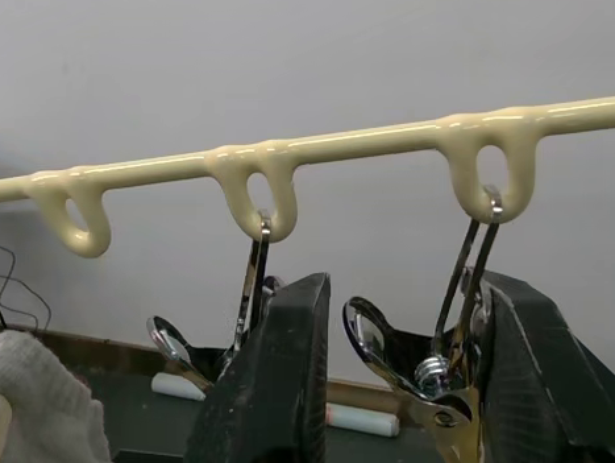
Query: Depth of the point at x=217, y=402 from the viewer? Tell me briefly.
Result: 2.6 inches.
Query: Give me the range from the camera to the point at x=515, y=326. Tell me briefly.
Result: Estimated at 3.0 inches.
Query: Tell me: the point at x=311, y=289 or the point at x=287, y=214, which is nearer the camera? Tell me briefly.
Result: I'd say the point at x=311, y=289.
